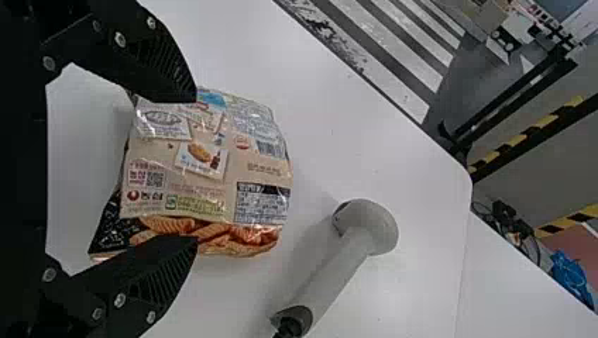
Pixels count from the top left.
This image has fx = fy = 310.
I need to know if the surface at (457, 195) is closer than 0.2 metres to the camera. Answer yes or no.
no

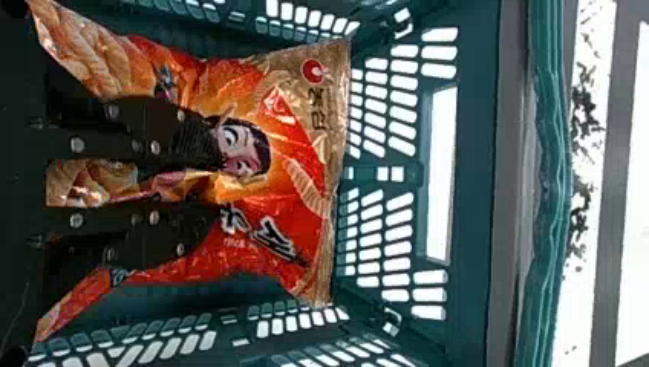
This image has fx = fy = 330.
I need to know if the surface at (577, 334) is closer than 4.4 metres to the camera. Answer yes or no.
yes

